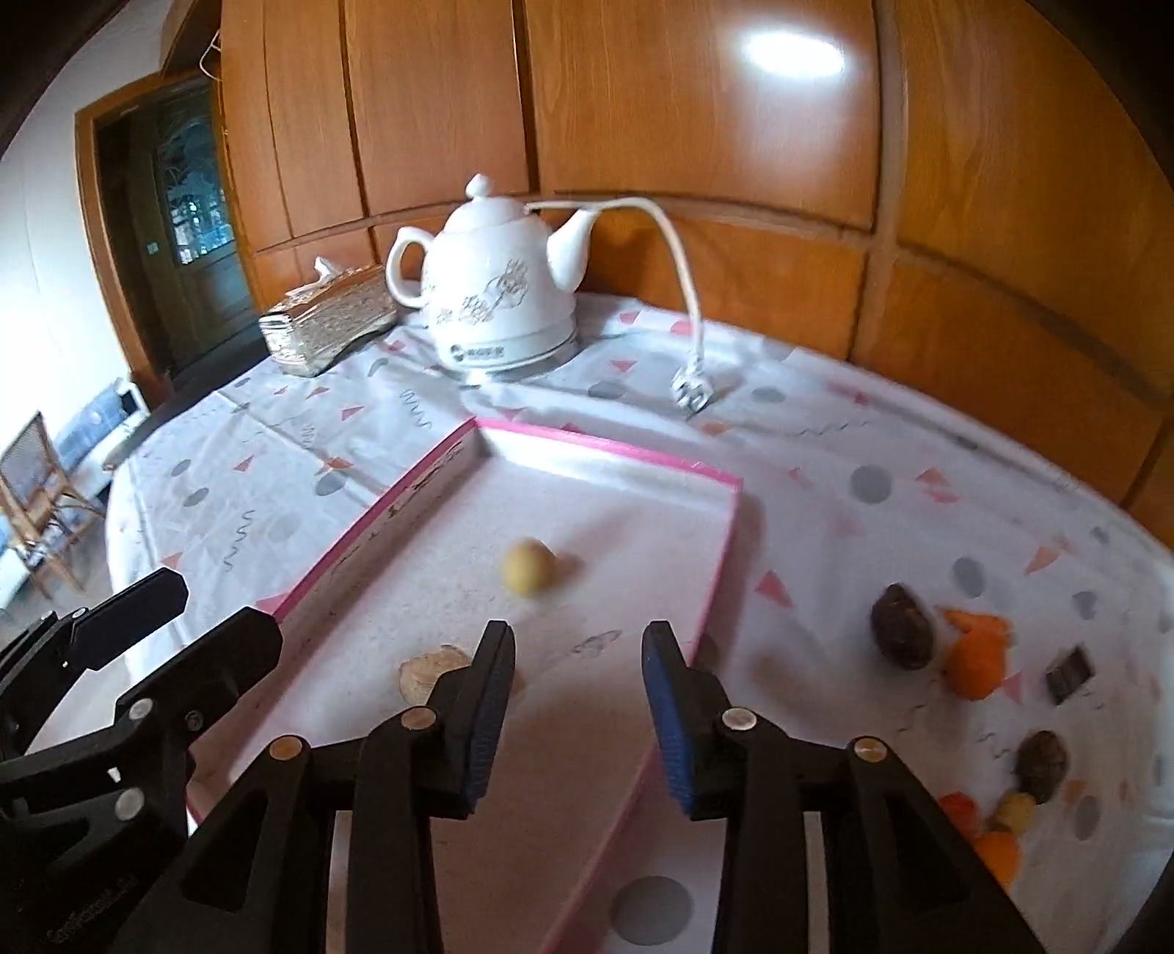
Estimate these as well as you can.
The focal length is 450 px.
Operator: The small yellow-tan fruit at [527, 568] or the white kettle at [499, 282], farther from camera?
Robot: The white kettle
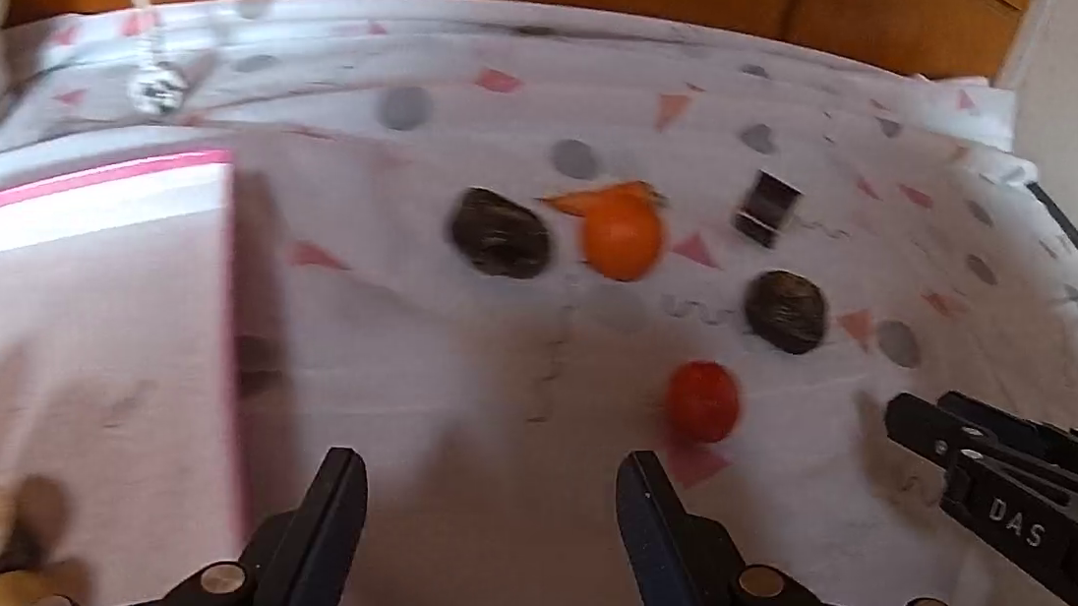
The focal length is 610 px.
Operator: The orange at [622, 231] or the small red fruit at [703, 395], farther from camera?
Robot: The orange
